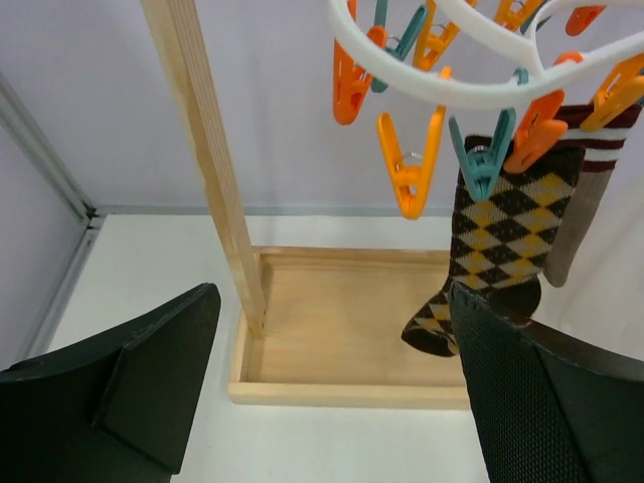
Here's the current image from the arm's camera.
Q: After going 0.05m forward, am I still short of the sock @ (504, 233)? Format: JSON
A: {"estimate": true}
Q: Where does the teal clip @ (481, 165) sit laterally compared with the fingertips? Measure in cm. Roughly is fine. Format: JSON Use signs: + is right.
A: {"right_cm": 9}
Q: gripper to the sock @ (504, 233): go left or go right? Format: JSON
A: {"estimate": "right"}
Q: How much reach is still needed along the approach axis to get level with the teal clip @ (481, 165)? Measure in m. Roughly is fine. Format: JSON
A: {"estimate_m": 0.11}
